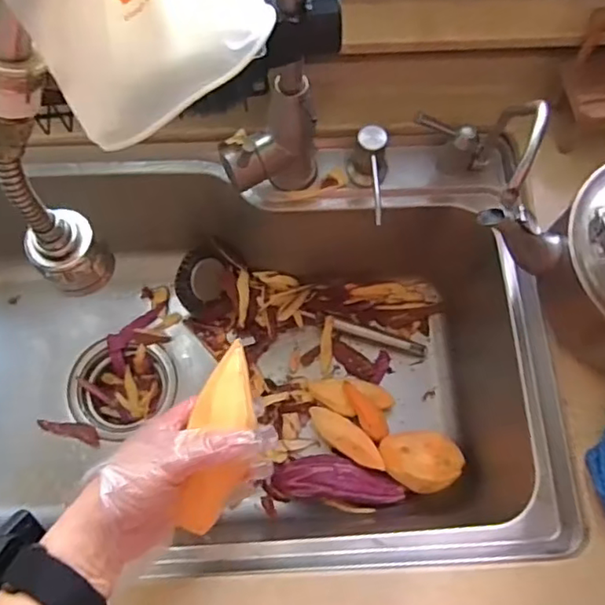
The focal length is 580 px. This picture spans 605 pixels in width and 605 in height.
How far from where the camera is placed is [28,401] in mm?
778

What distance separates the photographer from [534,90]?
592mm

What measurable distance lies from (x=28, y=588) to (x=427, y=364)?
543mm

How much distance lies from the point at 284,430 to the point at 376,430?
0.118 m

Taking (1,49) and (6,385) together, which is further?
(6,385)

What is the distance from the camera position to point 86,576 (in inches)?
13.50

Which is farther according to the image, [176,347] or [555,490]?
[176,347]

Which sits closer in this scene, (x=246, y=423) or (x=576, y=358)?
(x=246, y=423)

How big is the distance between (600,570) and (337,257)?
0.461 m

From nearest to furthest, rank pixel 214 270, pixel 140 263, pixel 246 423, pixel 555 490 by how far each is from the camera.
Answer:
pixel 246 423
pixel 555 490
pixel 214 270
pixel 140 263

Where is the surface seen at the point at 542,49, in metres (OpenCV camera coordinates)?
(0.232, -0.244, 0.560)

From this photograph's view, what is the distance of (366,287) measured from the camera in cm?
78.9

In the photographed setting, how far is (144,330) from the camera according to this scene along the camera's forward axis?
2.585ft

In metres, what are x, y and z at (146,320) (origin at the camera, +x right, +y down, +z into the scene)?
(-0.212, 0.024, 0.788)

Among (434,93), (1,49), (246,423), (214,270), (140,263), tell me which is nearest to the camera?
(1,49)

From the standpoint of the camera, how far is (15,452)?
748 millimetres

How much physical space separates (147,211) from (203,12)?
1.815 feet

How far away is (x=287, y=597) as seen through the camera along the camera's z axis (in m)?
0.474

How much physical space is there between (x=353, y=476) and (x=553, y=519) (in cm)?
22.6

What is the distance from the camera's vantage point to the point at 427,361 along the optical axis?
0.758 m

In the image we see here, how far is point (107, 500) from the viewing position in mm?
353

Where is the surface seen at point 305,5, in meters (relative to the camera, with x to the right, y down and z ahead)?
(0.002, -0.208, 0.405)

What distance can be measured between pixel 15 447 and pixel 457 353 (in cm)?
58.1
